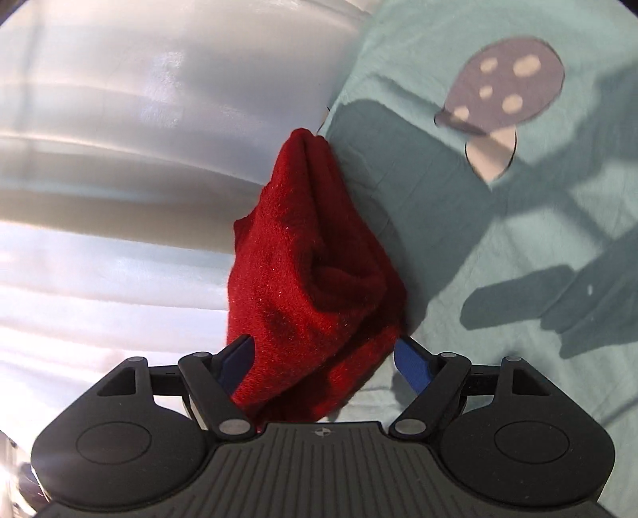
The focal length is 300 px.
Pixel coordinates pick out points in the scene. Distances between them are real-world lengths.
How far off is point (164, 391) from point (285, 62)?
47.0 cm

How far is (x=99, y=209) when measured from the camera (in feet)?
1.415

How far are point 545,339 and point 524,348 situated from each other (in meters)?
0.012

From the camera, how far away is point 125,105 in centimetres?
34.2

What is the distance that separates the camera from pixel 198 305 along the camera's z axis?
0.698 m

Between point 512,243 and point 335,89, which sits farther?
point 335,89

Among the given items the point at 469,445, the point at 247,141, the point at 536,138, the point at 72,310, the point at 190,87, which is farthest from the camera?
the point at 72,310

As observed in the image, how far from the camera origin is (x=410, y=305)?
0.200 m

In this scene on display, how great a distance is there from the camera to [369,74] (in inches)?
11.36

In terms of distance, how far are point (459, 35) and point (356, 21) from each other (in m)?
0.275

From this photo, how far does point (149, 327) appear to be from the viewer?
2.293ft

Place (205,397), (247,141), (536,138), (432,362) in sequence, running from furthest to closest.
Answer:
(247,141)
(536,138)
(432,362)
(205,397)

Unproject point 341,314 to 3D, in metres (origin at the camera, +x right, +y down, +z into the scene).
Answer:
(0.011, 0.026, 0.177)

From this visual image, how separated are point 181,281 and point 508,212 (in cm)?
65.1

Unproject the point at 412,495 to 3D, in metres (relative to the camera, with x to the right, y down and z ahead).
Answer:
(0.015, 0.038, 0.038)

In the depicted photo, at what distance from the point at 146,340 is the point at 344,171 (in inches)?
29.27

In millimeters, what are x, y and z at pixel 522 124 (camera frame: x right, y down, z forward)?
(114, -84, 126)

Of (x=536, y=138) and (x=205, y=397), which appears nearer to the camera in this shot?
(x=205, y=397)

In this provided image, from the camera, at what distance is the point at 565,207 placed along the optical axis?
0.342 feet

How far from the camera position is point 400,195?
0.224 metres

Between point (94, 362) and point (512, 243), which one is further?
point (94, 362)

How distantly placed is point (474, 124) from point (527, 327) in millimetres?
131

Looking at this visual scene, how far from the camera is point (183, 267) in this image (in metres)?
0.600
